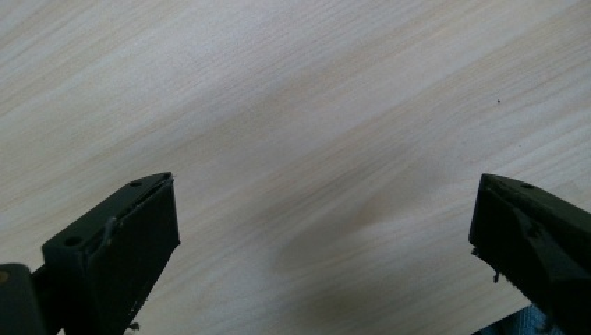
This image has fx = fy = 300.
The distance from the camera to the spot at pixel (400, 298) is 13.4 cm.
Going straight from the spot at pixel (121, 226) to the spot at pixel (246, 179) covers 6.8 cm.
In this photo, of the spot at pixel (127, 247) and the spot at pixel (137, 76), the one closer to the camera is the spot at pixel (127, 247).
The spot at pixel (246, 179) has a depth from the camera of 13.3 cm.
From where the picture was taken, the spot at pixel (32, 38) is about 13.3 cm away.
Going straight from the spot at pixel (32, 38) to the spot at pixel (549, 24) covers 22.2 cm.
